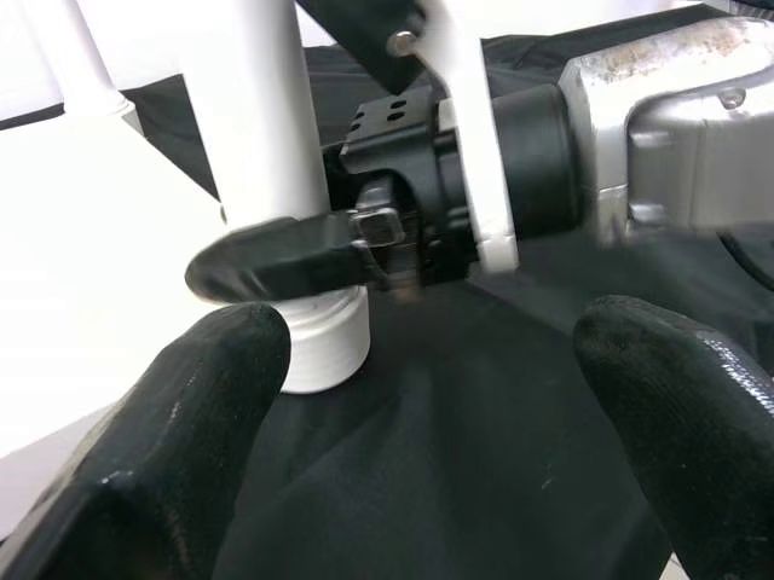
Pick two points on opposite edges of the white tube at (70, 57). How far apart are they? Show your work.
Physical size ≈ 3.9 cm
Edges: (51, 68), (95, 45)
Size in pixels = √((95 − 51)² + (68 − 45)²) = 50 px
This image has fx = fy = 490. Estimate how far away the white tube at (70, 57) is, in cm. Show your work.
Distance from the camera = focal length × physical size / size in pixels = 490 × 3.9 / 50 = 38.2 cm
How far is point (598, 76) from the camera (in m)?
0.128
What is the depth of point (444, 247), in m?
0.147
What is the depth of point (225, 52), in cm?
14.1
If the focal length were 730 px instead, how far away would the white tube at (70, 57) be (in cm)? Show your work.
Distance from the camera = focal length × physical size / size in pixels = 730 × 3.9 / 50 = 56.9 cm
